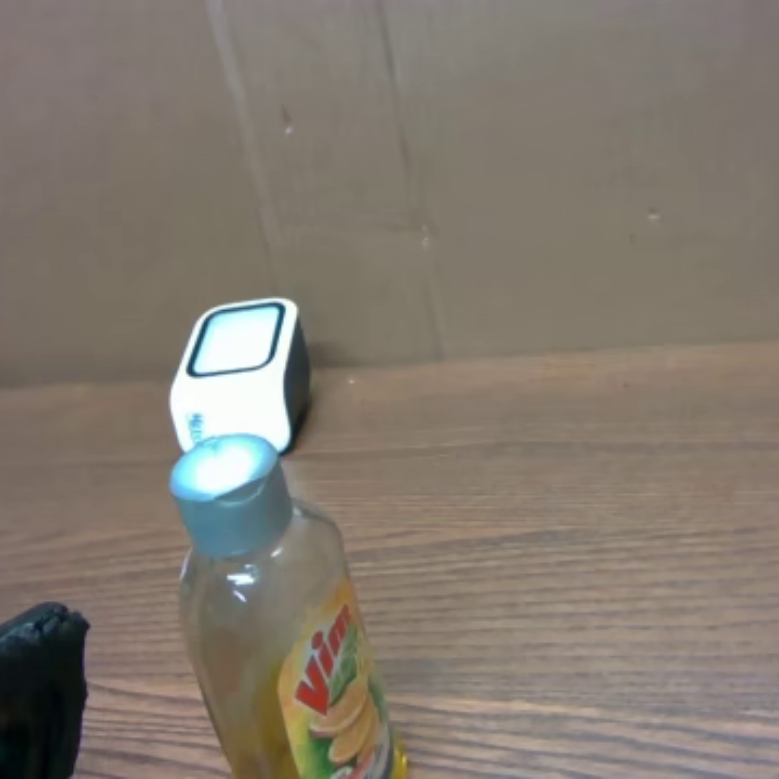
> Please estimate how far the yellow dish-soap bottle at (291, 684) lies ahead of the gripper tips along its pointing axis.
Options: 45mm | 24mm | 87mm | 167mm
87mm
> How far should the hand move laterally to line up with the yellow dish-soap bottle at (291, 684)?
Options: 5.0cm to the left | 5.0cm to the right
5.0cm to the left
